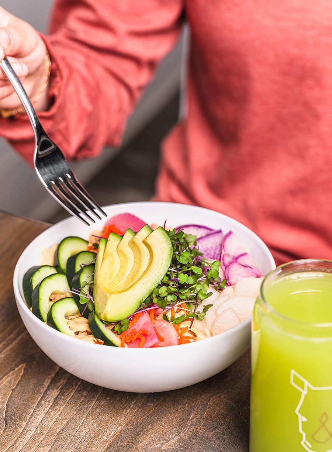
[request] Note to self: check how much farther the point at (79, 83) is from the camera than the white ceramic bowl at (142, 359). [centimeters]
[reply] 26.6
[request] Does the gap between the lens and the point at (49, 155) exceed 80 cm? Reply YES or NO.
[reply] NO.
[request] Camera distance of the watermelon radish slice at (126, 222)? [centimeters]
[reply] 64.6
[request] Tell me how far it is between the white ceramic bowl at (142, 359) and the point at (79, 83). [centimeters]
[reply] 36.0
